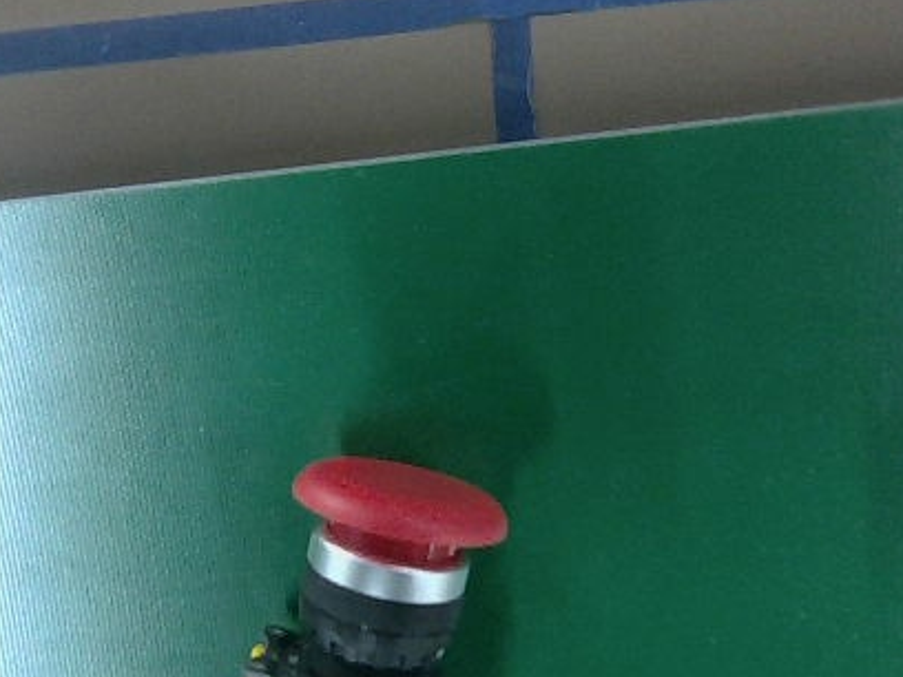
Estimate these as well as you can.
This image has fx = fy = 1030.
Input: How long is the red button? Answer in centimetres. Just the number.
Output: 4.0
